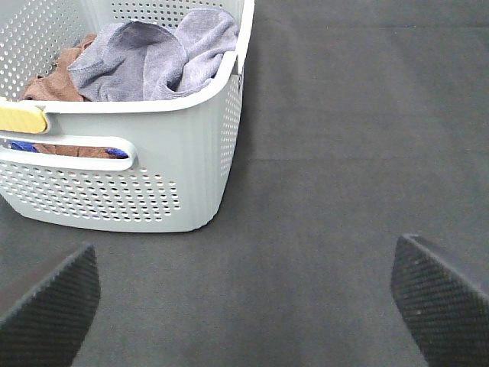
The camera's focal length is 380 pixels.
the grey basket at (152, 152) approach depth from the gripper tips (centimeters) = 17.5
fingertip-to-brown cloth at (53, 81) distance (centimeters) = 42.1
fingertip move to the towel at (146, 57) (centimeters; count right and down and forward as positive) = -11.8, -3.1, 40.2
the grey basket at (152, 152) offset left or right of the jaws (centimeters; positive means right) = -6.7
